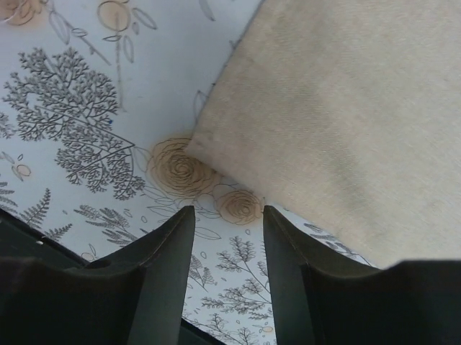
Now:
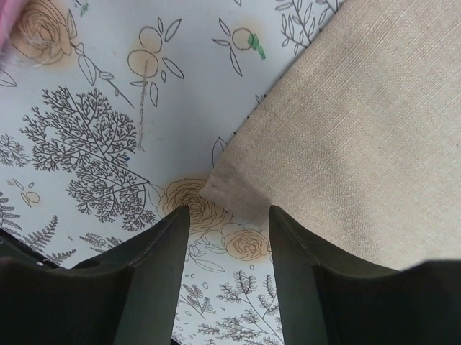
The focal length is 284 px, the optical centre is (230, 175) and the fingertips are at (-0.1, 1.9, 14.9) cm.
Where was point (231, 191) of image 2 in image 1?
[216, 149]
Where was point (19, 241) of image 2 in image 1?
[17, 219]
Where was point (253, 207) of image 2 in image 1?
[241, 165]
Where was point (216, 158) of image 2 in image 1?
[198, 113]
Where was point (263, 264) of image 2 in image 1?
[258, 228]
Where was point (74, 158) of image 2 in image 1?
[58, 125]
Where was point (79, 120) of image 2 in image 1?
[58, 83]
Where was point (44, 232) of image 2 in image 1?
[39, 207]
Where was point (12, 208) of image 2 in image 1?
[5, 183]
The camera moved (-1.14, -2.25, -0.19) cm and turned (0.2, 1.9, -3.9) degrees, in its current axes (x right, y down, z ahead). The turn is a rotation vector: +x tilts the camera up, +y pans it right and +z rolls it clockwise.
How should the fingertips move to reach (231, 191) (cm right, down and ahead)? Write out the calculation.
In image 1: (216, 149)
Lens distortion: small
Without the rotation = (216, 149) rotated by (-0.2, -1.9, 3.9) degrees = (208, 149)
Parallax in y = 149 − 191 = -42 px
Pixels from centre = 149 − 175 = -26 px
Depth = (focal length × move down − pixels from centre × move ahead) ÷ parallax = (284 × (-2.25) − (-26) × (-0.19)) ÷ (-42) = (-639 − 4.94) ÷ (-42) = -643.94 ÷ (-42) = 15.3 cm
Right of the camera = (x − centre x) × depth ÷ focal length = (231 − 230) × 15.3 ÷ 284 = 0.1 cm
Down from the camera = (y − centre y) × depth ÷ focal length = (191 − 175) × 15.3 ÷ 284 = 0.9 cm
Offset = (right, down, depth) − fingertips = (0.1, 0.9, 15.3) − (-0.1, 1.9, 14.9) = (0.2, -1.0, 0.4) cm
Between the fingers? maybe
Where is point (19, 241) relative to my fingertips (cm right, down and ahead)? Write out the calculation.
In image 1: (17, 219)
Lens distortion: small
Without the rotation = (17, 219) rotated by (-0.2, -1.9, 3.9) degrees = (-1, 206)
Parallax in y = 206 − 241 = -35 px
Pixels from centre = 206 − 175 = 31 px
Depth = (focal length × move down − pixels from centre × move ahead) ÷ parallax = (284 × (-2.25) − 31 × (-0.19)) ÷ (-35) = (-639 − (-5.89)) ÷ (-35) = -633.11 ÷ (-35) = 18.1 cm
Right of the camera ≈ -13.7 cm
Down from the camera ≈ 4.3 cm
Offset = (right, down, depth) − fingertips = (-13.7, 4.3, 18.1) − (-0.1, 1.9, 14.9) = (-13.6, 2.4, 3.2) cm
Between the fingers? no
